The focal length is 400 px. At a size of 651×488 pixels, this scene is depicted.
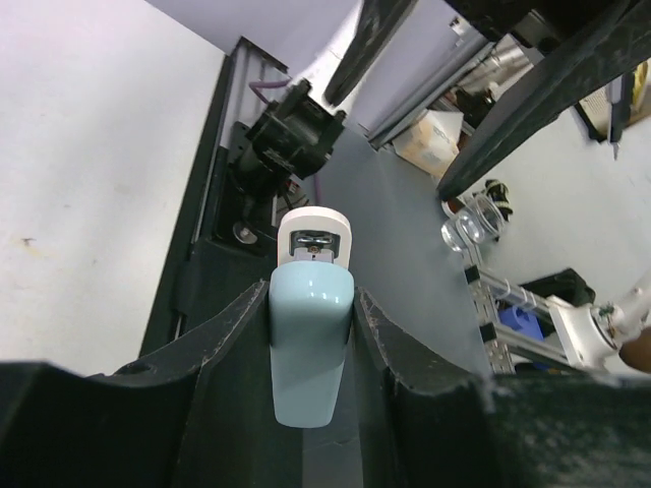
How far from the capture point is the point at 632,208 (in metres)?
2.01

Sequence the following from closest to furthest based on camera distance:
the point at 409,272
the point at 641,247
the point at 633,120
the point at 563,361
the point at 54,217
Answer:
1. the point at 54,217
2. the point at 409,272
3. the point at 563,361
4. the point at 641,247
5. the point at 633,120

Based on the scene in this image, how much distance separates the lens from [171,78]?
1.679 feet

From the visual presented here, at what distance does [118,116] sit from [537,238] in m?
2.43

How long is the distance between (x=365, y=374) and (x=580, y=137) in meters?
2.76

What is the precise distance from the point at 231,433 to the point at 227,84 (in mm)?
579

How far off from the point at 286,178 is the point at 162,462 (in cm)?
42.1

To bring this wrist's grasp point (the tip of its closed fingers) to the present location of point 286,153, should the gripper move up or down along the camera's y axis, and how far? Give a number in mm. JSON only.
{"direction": "up", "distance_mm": 113}

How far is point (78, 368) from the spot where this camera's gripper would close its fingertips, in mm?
242

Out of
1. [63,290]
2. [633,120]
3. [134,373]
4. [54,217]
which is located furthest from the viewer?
[633,120]

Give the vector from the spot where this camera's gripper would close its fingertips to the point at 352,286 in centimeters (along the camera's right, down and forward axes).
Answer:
(1.5, -0.5, -1.7)

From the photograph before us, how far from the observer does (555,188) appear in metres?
2.34

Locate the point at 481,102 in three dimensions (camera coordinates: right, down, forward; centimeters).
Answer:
(52.6, -48.7, 132.2)

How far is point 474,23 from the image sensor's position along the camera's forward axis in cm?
16.0

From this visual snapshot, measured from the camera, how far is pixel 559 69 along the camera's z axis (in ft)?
0.38

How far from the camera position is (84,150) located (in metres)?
0.39

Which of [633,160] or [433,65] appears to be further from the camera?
[633,160]

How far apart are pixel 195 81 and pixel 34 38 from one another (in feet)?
0.59

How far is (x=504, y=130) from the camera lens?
0.12 meters

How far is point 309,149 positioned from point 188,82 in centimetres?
24.6

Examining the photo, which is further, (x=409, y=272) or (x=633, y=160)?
(x=633, y=160)

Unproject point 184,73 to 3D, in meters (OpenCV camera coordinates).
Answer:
(-0.186, -0.234, 0.532)

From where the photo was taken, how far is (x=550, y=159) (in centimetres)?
241.3

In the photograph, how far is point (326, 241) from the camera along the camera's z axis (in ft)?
0.52

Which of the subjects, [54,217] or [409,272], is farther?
[409,272]

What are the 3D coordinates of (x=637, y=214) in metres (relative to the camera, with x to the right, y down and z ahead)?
(1.580, -0.174, 1.989)

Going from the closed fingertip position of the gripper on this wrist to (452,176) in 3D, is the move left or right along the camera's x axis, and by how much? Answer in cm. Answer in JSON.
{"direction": "right", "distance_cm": 4.7}
